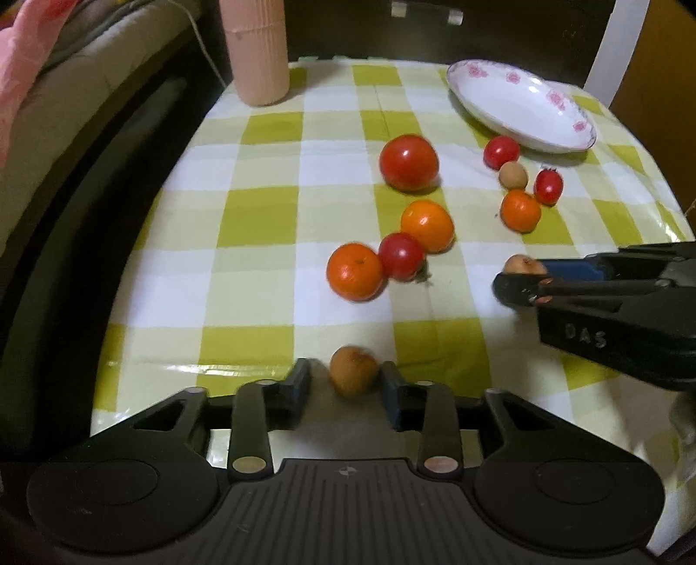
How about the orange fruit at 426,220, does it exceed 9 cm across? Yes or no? no
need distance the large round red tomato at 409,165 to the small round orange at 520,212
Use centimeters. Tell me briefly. roughly 9.0 cm
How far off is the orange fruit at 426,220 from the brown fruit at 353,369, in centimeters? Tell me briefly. Around 10.3 cm.
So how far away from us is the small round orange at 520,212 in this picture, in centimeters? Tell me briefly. 21.0 cm.
